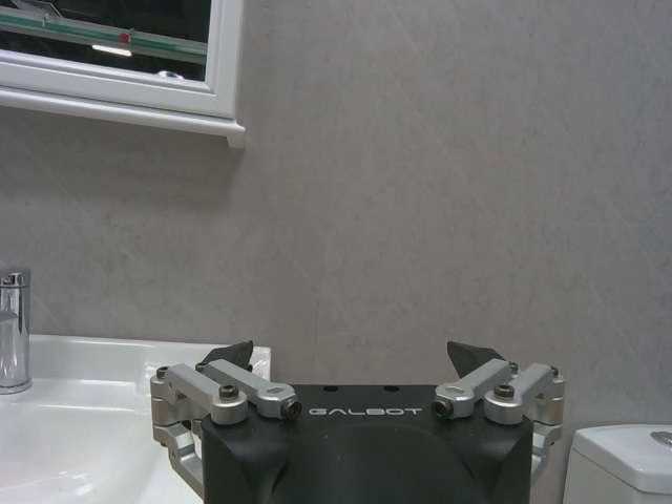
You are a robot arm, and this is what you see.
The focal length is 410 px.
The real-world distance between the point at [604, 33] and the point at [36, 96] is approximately 100.8cm.
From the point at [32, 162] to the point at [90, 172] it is 9.0cm.
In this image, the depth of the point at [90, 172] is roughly 67.6cm.
